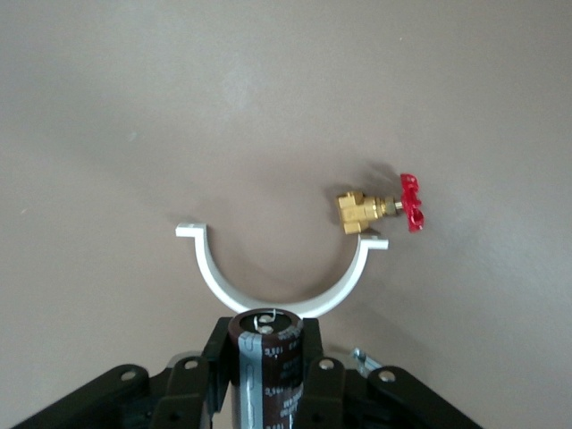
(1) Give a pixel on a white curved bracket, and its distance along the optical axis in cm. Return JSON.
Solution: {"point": [327, 301], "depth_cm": 33.4}
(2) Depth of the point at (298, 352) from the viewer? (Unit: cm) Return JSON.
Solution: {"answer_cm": 13.2}
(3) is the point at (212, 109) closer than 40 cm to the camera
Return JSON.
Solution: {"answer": true}
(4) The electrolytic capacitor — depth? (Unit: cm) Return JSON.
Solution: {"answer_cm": 12.6}
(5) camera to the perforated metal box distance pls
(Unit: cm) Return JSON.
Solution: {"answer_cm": null}
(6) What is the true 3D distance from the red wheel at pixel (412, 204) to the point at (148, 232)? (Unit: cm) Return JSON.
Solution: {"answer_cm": 25.4}
